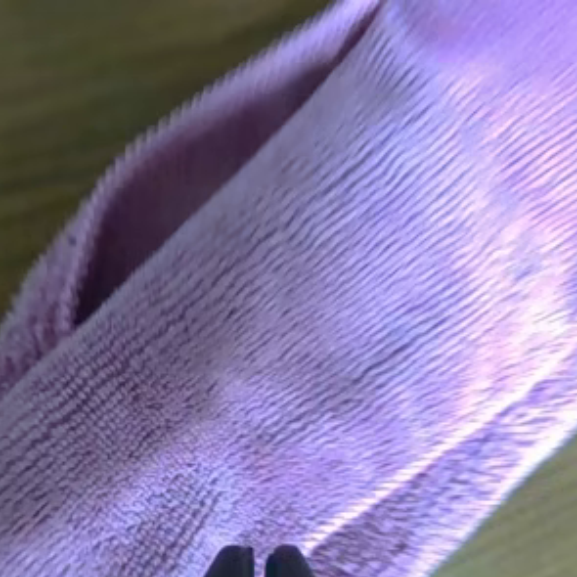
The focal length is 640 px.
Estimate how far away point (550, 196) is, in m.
0.146
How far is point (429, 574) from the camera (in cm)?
16.1
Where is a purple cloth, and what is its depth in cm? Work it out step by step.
Position in the image: (378, 265)
Edge pixels: (205, 92), (514, 486)
Size in pixels = √((514 - 205)² + (486 - 92)²) = 501 px
Real size ≈ 11.5 cm
Distance = focal length × real size / size in pixels = 640 × 11.5 / 501 = 14.7 cm
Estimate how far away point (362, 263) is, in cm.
13.4
